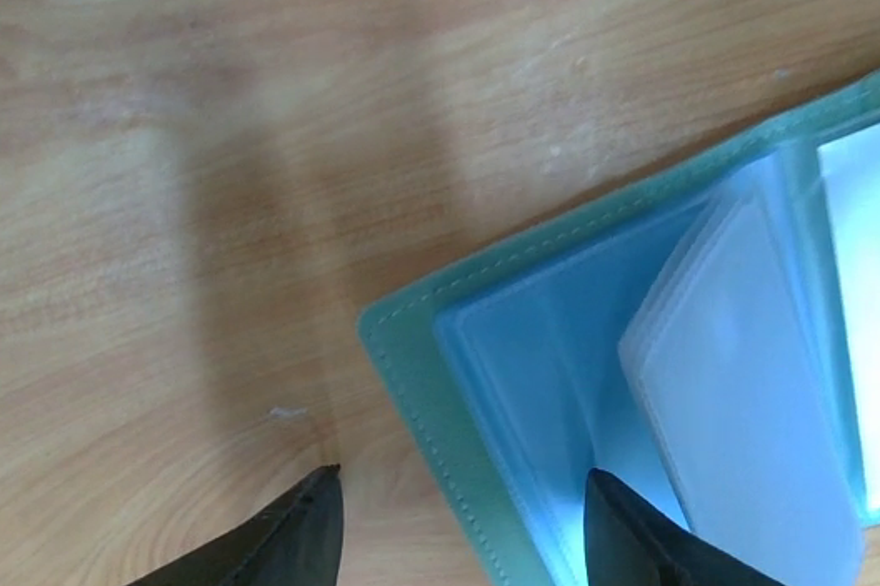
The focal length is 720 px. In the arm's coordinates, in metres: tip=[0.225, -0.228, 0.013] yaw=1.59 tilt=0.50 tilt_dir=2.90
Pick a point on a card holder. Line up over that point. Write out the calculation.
Card holder: at (815, 332)
Where the gripper would land: (458, 471)
Error right in the image ≈ 0.074 m
Error up in the image ≈ 0.030 m
Image right, in the arm's axes = (cos(yaw), sin(yaw)) = (cos(1.59), sin(1.59)) = (-0.019, 1.000)
Image up, in the arm's axes = (-sin(yaw), cos(yaw)) = (-1.000, -0.019)
Move = error right × image right + error up × image up = 0.074 × (-0.019, 1.000) + 0.030 × (-1.000, -0.019) = (-0.031, 0.073) m
Target = tip + move = (0.225, -0.228) + (-0.031, 0.073) = (0.194, -0.155) m
Distance to move = √((-0.031)² + 0.073²) = 0.079 m
Lined up already (within 0.02 m)? 0.079 ≥ 0.02, so no
